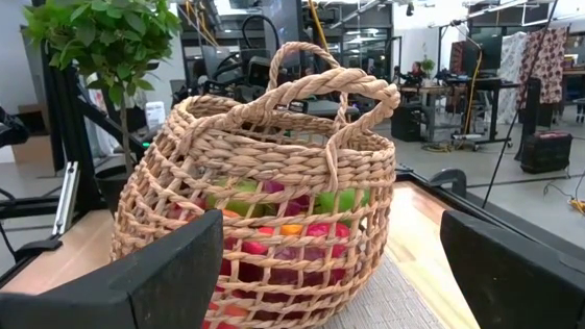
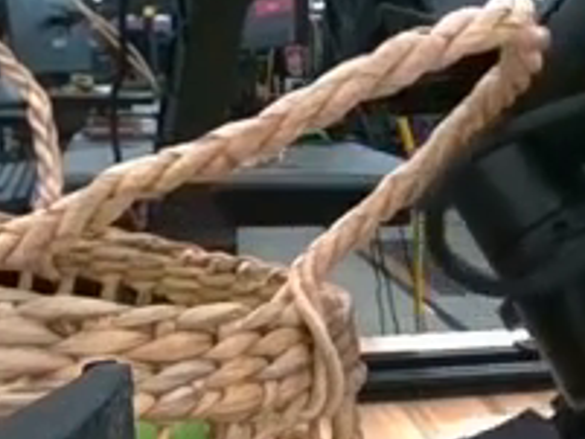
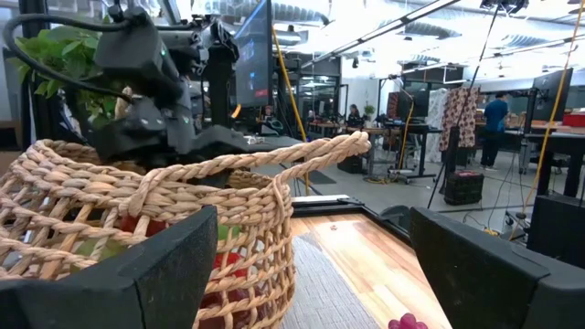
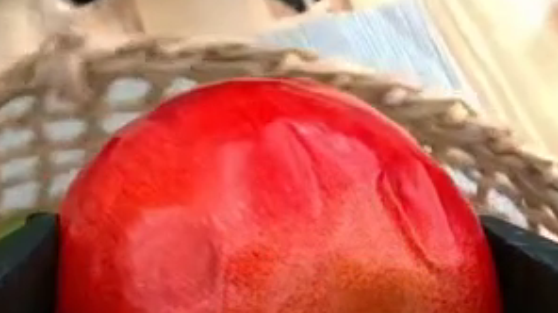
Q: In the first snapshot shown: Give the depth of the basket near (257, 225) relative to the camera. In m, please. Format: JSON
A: {"estimate_m": 0.267}
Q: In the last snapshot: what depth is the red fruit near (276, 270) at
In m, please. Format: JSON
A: {"estimate_m": 0.081}
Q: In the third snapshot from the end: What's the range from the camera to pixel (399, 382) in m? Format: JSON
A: {"estimate_m": 0.782}
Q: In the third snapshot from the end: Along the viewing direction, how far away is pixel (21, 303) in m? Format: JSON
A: {"estimate_m": 0.216}
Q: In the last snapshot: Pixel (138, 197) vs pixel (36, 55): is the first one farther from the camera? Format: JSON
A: {"estimate": false}
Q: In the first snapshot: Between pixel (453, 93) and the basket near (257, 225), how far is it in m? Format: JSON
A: {"estimate_m": 5.143}
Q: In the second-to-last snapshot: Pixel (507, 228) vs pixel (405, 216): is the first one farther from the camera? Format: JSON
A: {"estimate": true}
